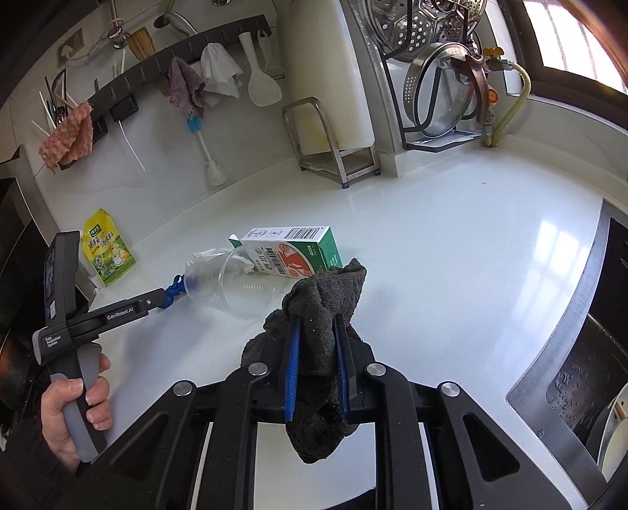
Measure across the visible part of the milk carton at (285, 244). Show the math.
Actual size ≈ 5.5 cm
Edge pixels: (285, 226), (286, 277)
Apparent size = √((286 − 285)² + (277 − 226)²) = 51 px
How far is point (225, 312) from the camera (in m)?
0.242
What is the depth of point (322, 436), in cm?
8.8
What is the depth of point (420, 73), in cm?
22.6
